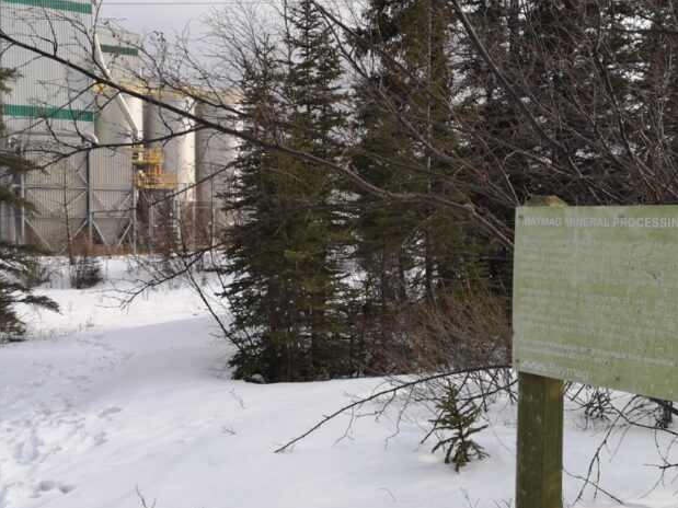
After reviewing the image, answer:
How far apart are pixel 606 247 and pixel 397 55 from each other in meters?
2.84

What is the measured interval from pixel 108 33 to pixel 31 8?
88 cm

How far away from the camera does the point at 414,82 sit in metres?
3.81

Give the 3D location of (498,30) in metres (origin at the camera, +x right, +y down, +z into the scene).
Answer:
(0.87, -1.22, 4.14)

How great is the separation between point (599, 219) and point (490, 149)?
46.6 inches

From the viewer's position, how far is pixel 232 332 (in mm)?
12776

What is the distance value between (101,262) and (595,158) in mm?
29973

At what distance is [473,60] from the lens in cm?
509

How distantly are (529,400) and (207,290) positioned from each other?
742 inches

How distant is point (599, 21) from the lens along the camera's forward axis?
11.0 feet

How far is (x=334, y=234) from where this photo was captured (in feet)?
41.0

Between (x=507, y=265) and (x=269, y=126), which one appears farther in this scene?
(x=507, y=265)

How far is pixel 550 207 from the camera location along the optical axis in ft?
8.06

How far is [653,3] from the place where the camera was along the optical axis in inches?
136

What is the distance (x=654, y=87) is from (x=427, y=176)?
114cm

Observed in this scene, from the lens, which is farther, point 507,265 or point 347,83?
point 507,265

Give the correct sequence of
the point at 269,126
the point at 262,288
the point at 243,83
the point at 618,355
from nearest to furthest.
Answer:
the point at 618,355 → the point at 269,126 → the point at 243,83 → the point at 262,288

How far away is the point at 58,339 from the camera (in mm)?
16621

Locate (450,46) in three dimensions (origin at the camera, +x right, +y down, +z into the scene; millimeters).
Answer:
(931, -1727, 6331)

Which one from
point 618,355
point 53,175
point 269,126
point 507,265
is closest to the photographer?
point 618,355

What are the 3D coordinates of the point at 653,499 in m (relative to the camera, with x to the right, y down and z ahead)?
(1.90, 1.49, 4.56)

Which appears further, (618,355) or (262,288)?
(262,288)

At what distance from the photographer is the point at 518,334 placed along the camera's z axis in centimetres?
256
